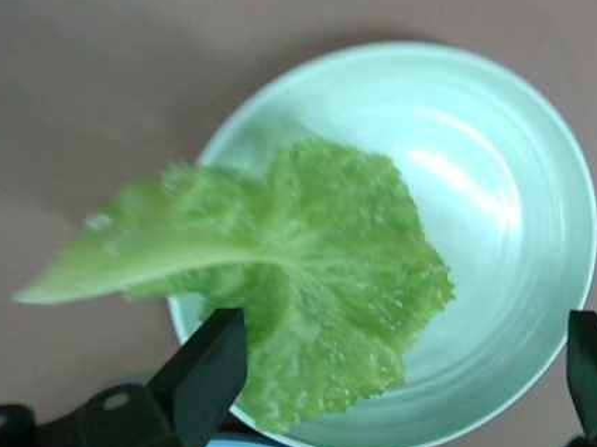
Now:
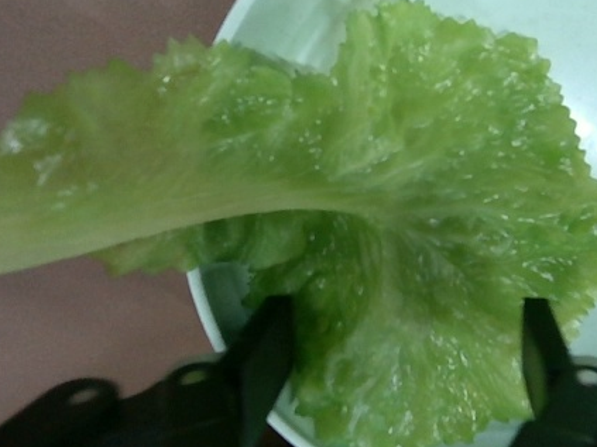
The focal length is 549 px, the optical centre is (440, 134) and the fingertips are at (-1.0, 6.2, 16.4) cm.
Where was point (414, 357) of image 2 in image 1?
[309, 354]
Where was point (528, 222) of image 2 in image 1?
[382, 269]
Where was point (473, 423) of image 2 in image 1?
[346, 399]
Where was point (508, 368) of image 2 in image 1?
[367, 360]
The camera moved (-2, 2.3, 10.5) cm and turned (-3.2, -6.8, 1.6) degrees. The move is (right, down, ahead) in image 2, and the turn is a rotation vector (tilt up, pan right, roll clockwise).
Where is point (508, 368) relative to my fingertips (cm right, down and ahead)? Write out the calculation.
Match in image 1: (367, 360)
Lens distortion: small
With the camera's turn undone = (367, 360) rotated by (3.2, 6.8, -1.6) degrees = (439, 324)
Parallax in x = 439 - 508 = -69 px
Pixels from centre = 439 - 440 = -1 px
Depth = (focal length × move right - pixels from centre × move ahead) / parallax = (549 × (-2) - (-1) × 10.5) / (-69) = (-1098 - (-10.5)) / (-69) = -1087.5 / (-69) = 15.8 cm
Right of the camera = (x - centre x) × depth / focal length = (508 - 440) × 15.8 / 549 = 2.0 cm
Down from the camera = (y - centre y) × depth / focal length = (368 - 134) × 15.8 / 549 = 6.7 cm
Offset = (right, down, depth) - fingertips = (2.0, 6.7, 15.8) - (-1.0, 6.2, 16.4) = (3.0, 0.5, -0.6) cm
Between the fingers? maybe
